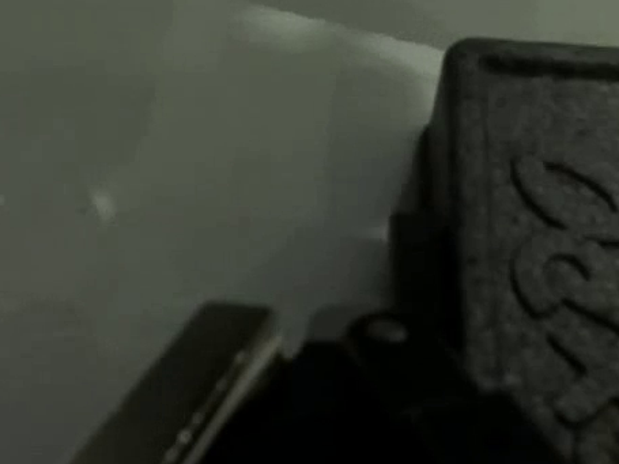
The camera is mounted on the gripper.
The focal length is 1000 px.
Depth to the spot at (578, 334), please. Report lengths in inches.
5.5 inches

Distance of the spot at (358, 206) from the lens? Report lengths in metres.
0.190 metres

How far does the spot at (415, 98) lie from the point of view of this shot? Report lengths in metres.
0.205 metres

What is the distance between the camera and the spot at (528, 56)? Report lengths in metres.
0.169 metres

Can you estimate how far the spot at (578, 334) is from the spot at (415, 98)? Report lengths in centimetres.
8.0 centimetres

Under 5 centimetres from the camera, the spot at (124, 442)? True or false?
false

